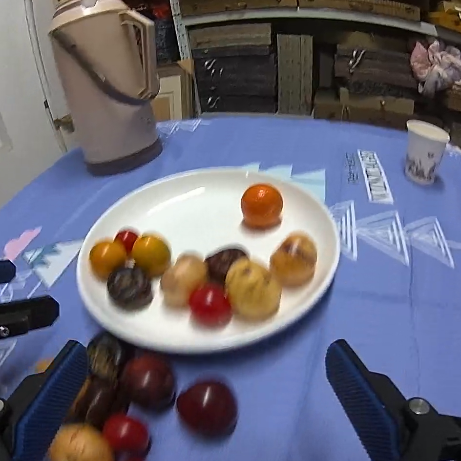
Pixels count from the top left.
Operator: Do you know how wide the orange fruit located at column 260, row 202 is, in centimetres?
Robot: 4.4 centimetres or so.
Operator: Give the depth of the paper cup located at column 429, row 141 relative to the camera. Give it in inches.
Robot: 12.3 inches from the camera.
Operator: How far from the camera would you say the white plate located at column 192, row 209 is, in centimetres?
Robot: 37.0 centimetres or so.
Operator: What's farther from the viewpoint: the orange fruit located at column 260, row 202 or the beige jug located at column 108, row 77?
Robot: The beige jug lies farther out.
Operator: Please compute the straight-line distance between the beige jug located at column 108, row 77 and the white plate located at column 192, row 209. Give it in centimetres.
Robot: Straight line: 27.4 centimetres.
